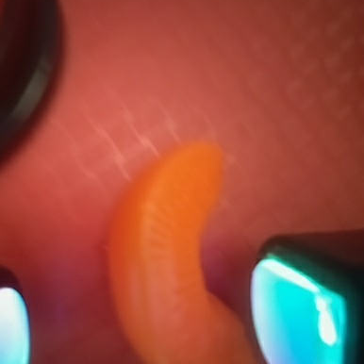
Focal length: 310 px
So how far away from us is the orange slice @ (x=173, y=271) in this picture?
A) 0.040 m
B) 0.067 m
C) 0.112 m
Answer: B) 0.067 m
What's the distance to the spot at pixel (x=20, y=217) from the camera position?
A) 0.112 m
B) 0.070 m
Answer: B) 0.070 m
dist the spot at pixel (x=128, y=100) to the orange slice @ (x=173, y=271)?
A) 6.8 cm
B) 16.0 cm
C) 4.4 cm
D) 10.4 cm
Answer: C) 4.4 cm
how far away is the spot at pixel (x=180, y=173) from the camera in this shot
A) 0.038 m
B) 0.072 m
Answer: B) 0.072 m
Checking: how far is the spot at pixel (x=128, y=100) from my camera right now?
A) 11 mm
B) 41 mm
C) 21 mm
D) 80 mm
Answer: D) 80 mm
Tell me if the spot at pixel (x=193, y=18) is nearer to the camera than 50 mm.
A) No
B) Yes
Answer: A) No
